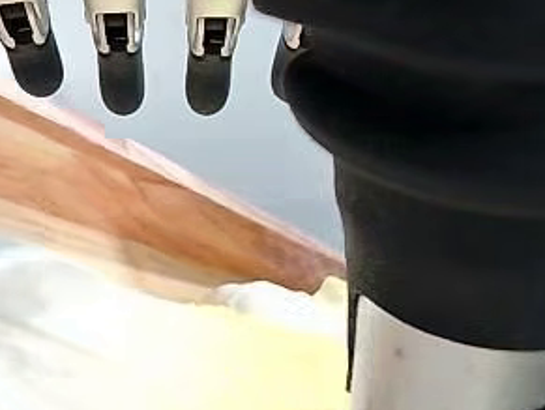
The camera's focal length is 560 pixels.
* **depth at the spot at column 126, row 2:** 156 mm
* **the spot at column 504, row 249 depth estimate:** 70 mm
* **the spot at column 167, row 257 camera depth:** 358 mm
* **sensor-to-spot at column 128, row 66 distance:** 175 mm
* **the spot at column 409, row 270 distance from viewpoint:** 77 mm
